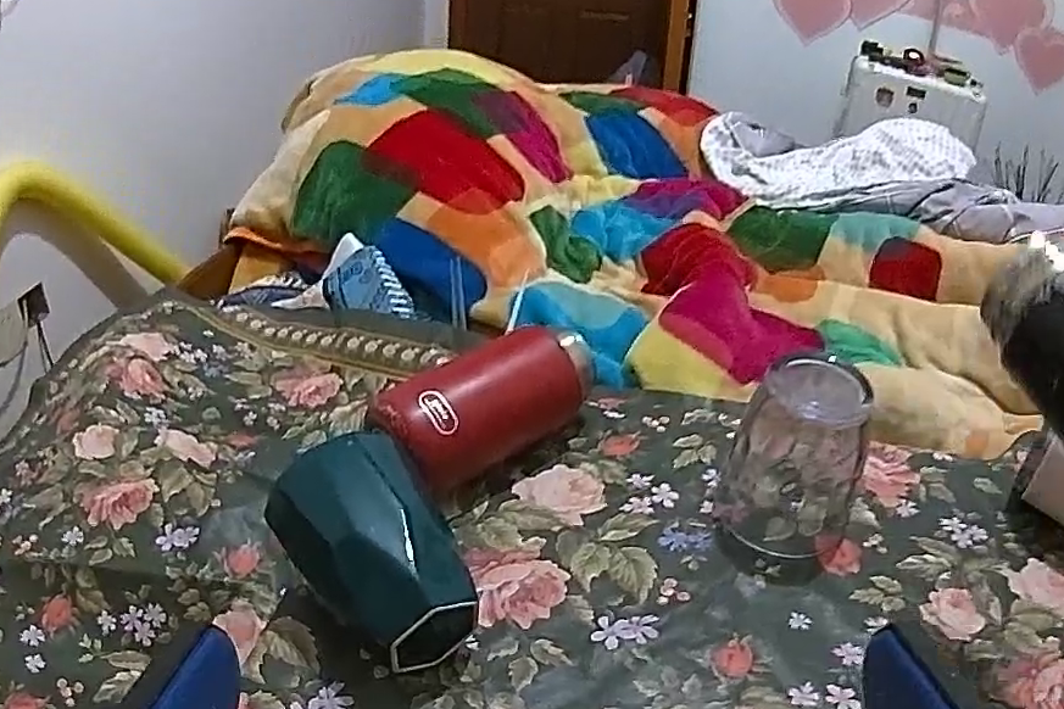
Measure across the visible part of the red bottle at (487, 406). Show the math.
Real span ≈ 5.9 cm
Edge pixels: (458, 355), (515, 454)
Apparent span = √((515 - 458)² + (454 - 355)²) = 114 px
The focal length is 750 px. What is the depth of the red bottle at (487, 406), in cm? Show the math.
Distance from the camera = focal length · real span / apparent span = 750 · 5.9 / 114 = 38.8 cm
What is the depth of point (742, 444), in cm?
35.4
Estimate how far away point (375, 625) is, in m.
0.275
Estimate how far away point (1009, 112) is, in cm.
178.3
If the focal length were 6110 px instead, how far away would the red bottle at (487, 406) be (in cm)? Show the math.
Distance from the camera = focal length · real span / apparent span = 6110 · 5.9 / 114 = 316.2 cm
